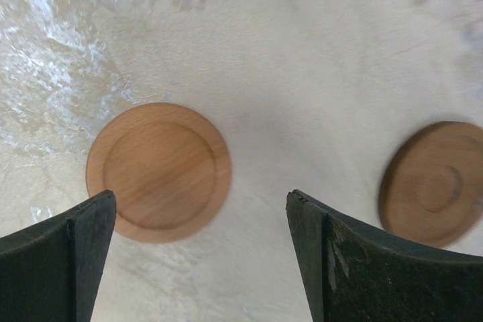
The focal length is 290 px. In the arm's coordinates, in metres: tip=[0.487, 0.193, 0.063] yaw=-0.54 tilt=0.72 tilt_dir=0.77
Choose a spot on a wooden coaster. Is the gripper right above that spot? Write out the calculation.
Wooden coaster: pixel (159, 159)
Where the gripper would land: (188, 177)
Offset right in the image ≈ -0.017 m
Offset up in the image ≈ 0.013 m
Image right, in the arm's axes = (cos(yaw), sin(yaw)) = (cos(-0.54), sin(-0.54)) = (0.858, -0.514)
Image up, in the arm's axes = (-sin(yaw), cos(yaw)) = (0.514, 0.858)
Move = offset right × image right + offset up × image up = -0.017 × (0.858, -0.514) + 0.013 × (0.514, 0.858) = (-0.008, 0.020) m
Goal = tip + move = (0.487, 0.193) + (-0.008, 0.020) = (0.479, 0.213) m
Distance to move = √((-0.008)² + 0.020²) = 0.022 m
Lined up (within 0.02 m)? 0.022 ≥ 0.02, so no
